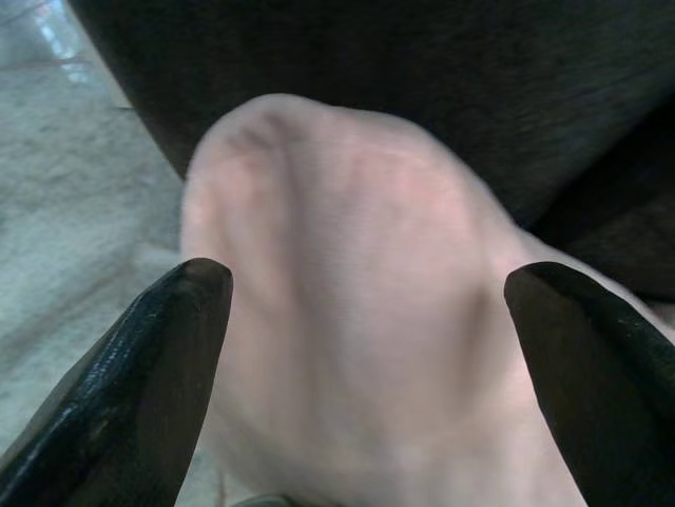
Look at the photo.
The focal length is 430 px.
> Out of the surface at <464, 325> and the surface at <200, 380>, which one is the farther away? Use a full sentence.
Ranking the surface at <464, 325> and the surface at <200, 380> by depth, the farther comes out as the surface at <464, 325>.
> Depth of the pillow located at <360, 286> from the viewer? Use a full sentence.
In this image, the depth of the pillow located at <360, 286> is roughly 10.3 centimeters.
> What distance is the surface at <185, 50> from the camera at? Tell me briefly.
The surface at <185, 50> is at a depth of 13.8 centimeters.
> Tell me which of the surface at <552, 274> and the surface at <328, 47> sits nearer to the lens. Use a full sentence.
In the depth comparison of the surface at <552, 274> and the surface at <328, 47>, the closer one is the surface at <552, 274>.
> the depth at the surface at <637, 205>? Use a full sentence.
From the lens, the surface at <637, 205> is about 15.2 centimeters away.
> I'd like the distance from the camera to the surface at <381, 242>. Use a full sentence.
The distance from the camera to the surface at <381, 242> is 10.2 centimeters.
